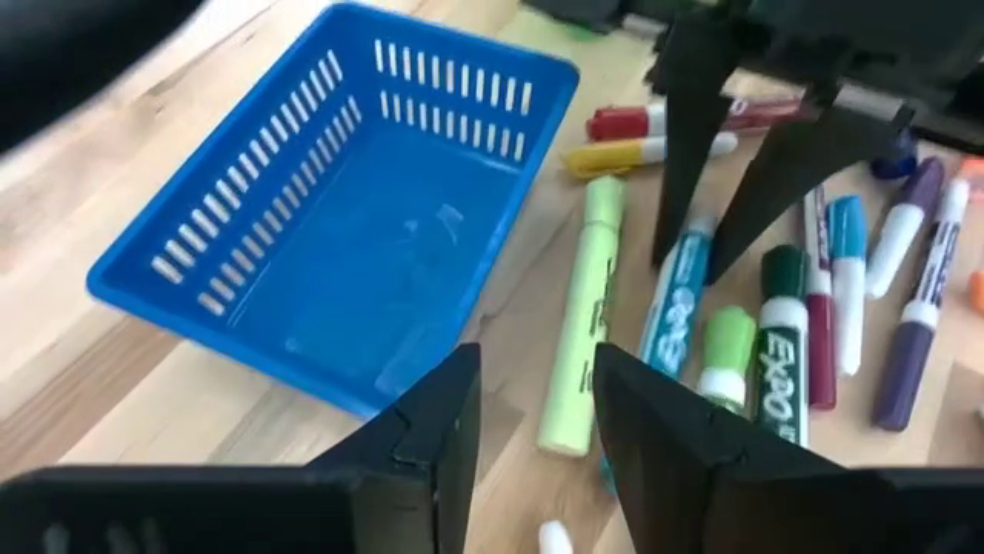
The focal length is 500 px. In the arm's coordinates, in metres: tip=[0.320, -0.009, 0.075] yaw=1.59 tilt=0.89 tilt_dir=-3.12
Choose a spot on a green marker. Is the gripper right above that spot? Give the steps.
Green marker: at (729, 336)
Where the gripper would land: (525, 454)
Offset right in the image ≈ 0.077 m
Offset up in the image ≈ 0.039 m
Image right, in the arm's axes = (cos(yaw), sin(yaw)) = (cos(1.59), sin(1.59)) = (-0.019, 1.000)
Image up, in the arm's axes = (-sin(yaw), cos(yaw)) = (-1.000, -0.019)
Move = offset right · image right + offset up · image up = 0.077 · (-0.019, 1.000) + 0.039 · (-1.000, -0.019) = (-0.040, 0.076) m
Target = tip + move = (0.320, -0.009) + (-0.040, 0.076) = (0.280, 0.067) m
Length of the move = √((-0.040)² + 0.076²) = 0.086 m
Lined up (within 0.02 m)? 0.086 ≥ 0.02, so no
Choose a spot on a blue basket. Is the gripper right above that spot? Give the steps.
Blue basket: at (305, 254)
Where the gripper would land: (525, 454)
Offset right in the image ≈ -0.094 m
Offset up in the image ≈ 0.083 m
Image right, in the arm's axes = (cos(yaw), sin(yaw)) = (cos(1.59), sin(1.59)) = (-0.019, 1.000)
Image up, in the arm's axes = (-sin(yaw), cos(yaw)) = (-1.000, -0.019)
Move = offset right · image right + offset up · image up = -0.094 · (-0.019, 1.000) + 0.083 · (-1.000, -0.019) = (-0.081, -0.096) m
Target = tip + move = (0.320, -0.009) + (-0.081, -0.096) = (0.239, -0.105) m
Length of the move = √((-0.081)² + (-0.096)²) = 0.126 m
Lined up (within 0.02 m)? 0.126 ≥ 0.02, so no
